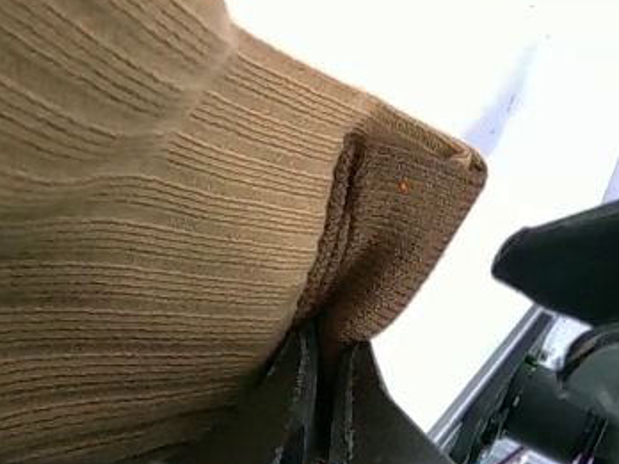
Depth reading at the spot at pixel (522,130)?
0.288 metres.

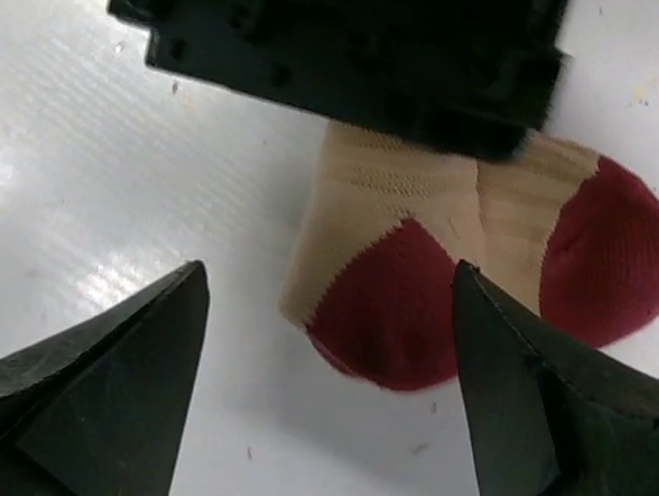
Depth reading at the spot at pixel (133,442)?
0.104 metres.

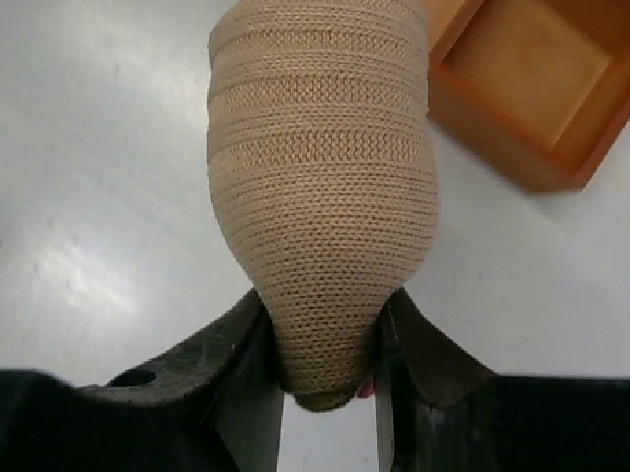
Depth reading at the spot at pixel (367,340)?
0.105 metres.

